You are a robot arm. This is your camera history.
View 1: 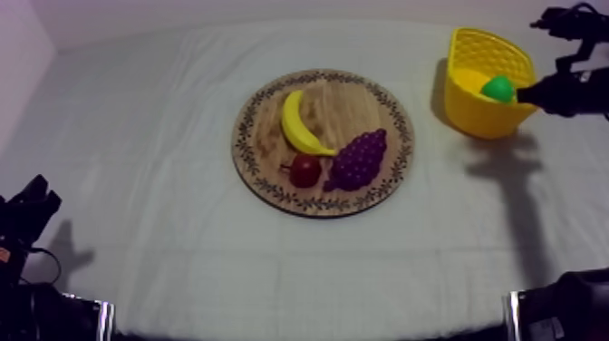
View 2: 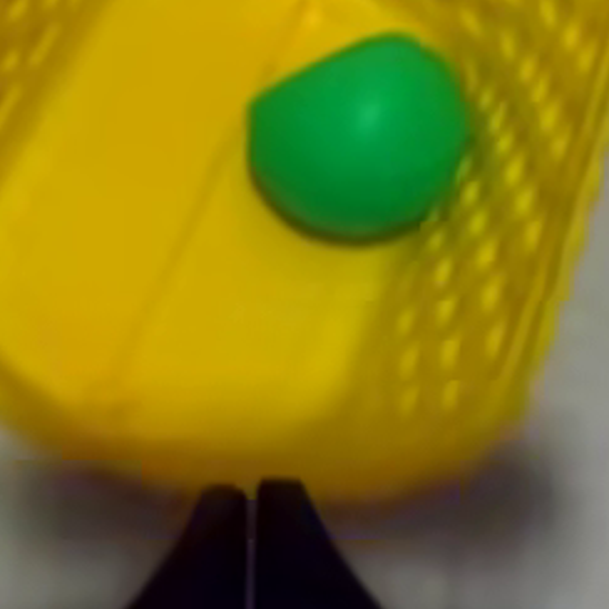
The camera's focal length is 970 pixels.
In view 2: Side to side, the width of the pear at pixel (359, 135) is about 6.6 centimetres.
